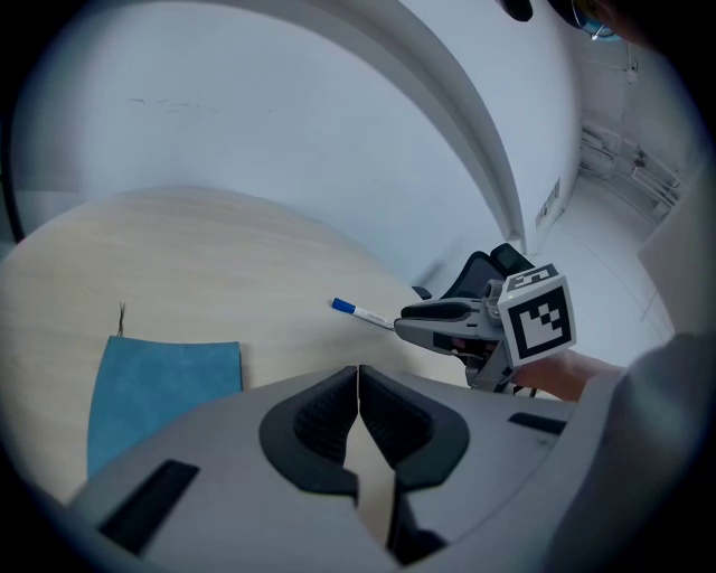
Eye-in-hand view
- the spot at (x=253, y=228) camera depth: 373 millimetres.
- the spot at (x=383, y=254) depth (from camera): 1028 millimetres.
- the spot at (x=389, y=207) farther than the spot at (x=337, y=336) by: 556 millimetres.
